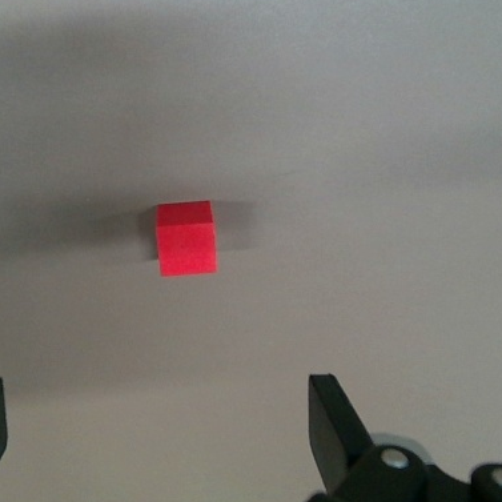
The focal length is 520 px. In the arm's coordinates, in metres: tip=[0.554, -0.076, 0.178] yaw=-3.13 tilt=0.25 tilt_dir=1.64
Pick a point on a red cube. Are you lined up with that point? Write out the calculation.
Red cube: pixel (184, 223)
Spot straight below the gripper: (168, 187)
Gap right in the image ≈ 0.010 m
Gap up in the image ≈ -0.012 m
Image right, in the arm's axes = (cos(yaw), sin(yaw)) = (cos(-3.13), sin(-3.13)) = (-1.000, -0.012)
Image up, in the arm's axes = (-sin(yaw), cos(yaw)) = (0.012, -1.000)
Move = gap right × image right + gap up × image up = 0.010 × (-1.000, -0.012) + (-0.012) × (0.012, -1.000) = (-0.010, 0.012) m
Target = tip + move = (0.554, -0.076) + (-0.010, 0.012) = (0.544, -0.064) m
Length of the move = √((-0.010)² + 0.012²) = 0.016 m
Lined up (within 0.02 m)? 0.016 < 0.02, so yes
